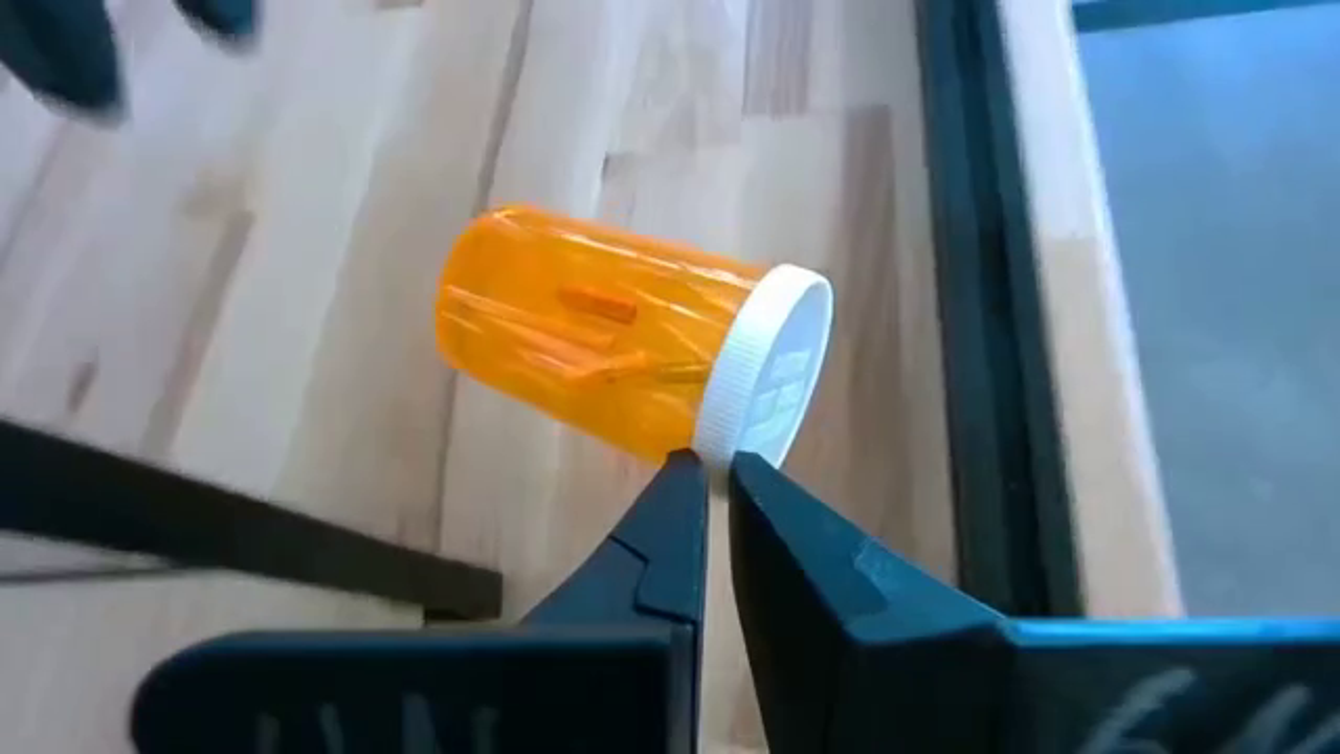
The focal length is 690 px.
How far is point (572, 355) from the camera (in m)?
0.121
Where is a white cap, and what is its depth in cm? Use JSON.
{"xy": [769, 359], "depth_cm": 10.8}
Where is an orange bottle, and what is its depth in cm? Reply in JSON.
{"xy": [654, 338], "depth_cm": 11.5}
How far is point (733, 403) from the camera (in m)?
0.105
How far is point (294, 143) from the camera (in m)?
0.260
